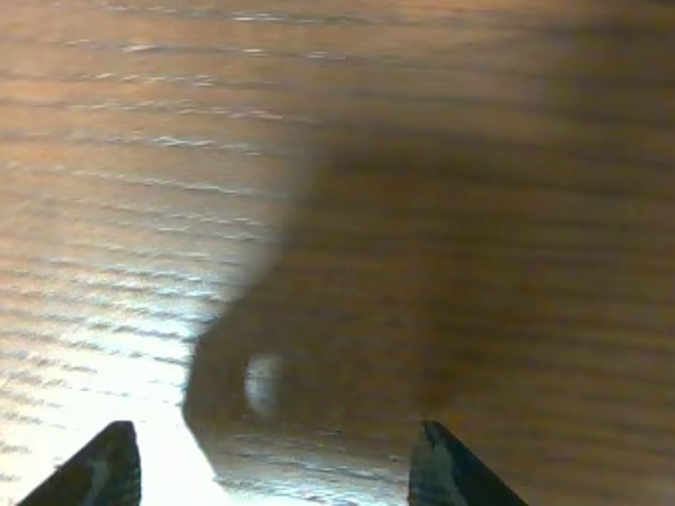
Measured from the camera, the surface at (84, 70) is 0.107 m away.
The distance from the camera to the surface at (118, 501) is 0.081 m.
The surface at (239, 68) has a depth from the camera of 0.105 m.
